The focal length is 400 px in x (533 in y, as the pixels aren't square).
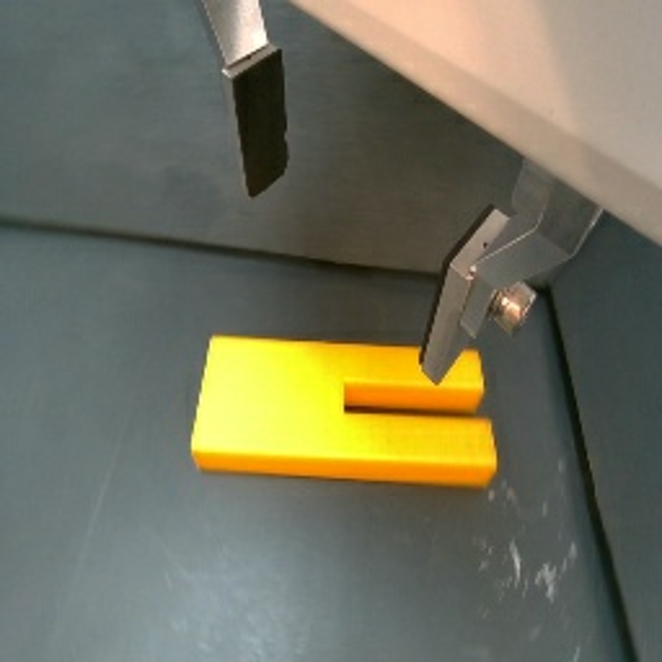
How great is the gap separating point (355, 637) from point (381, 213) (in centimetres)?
18.2

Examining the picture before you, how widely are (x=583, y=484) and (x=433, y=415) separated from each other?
81mm

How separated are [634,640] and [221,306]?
0.803 ft

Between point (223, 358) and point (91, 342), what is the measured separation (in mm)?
93

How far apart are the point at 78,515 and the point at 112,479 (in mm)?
19

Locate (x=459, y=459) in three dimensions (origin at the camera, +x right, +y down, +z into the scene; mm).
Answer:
(66, 47, 196)

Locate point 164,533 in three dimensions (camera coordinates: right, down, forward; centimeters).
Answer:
(-7.8, 7.5, 19.7)

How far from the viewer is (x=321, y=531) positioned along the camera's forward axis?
199 millimetres

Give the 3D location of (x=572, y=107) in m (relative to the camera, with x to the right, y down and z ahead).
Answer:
(0.038, -0.026, 0.061)

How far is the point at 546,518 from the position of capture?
203 millimetres

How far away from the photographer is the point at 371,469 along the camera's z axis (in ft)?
0.66

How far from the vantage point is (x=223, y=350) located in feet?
0.73

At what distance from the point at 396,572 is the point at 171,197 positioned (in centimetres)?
22.3

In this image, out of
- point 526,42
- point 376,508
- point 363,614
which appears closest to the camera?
point 526,42

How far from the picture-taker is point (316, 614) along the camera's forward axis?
18.3 cm

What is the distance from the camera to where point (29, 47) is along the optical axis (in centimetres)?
26.6

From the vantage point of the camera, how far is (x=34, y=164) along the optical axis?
27.9cm

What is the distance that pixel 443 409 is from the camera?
0.23m

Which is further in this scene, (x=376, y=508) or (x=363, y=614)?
(x=376, y=508)

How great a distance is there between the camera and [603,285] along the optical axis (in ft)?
0.77

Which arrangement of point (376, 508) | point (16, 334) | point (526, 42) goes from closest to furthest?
point (526, 42) < point (376, 508) < point (16, 334)

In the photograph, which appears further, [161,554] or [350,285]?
[350,285]

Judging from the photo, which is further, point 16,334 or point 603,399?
point 16,334
